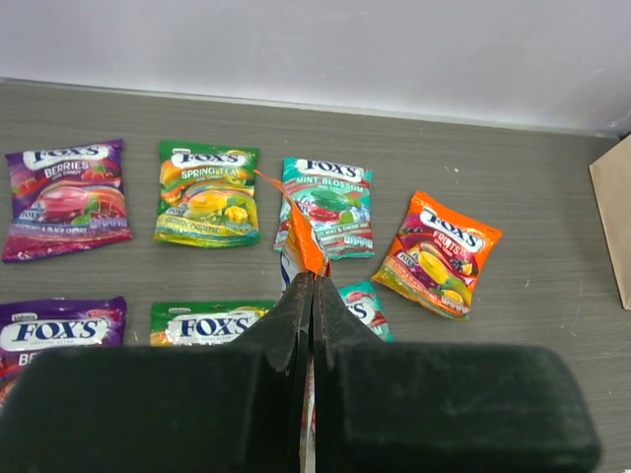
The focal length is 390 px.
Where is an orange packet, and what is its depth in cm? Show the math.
Location: (441, 246)
Edges: (396, 235), (478, 276)
Apparent size = √((478 - 396)² + (276 - 235)²) = 92 px
True size ≈ 12.9 cm
Distance = focal length · true size / apparent size = 390 · 12.9 / 92 = 54.7 cm
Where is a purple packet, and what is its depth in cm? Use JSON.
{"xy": [34, 325], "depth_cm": 39.4}
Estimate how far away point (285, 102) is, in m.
0.639
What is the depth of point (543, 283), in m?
0.568
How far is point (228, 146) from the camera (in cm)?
57.2
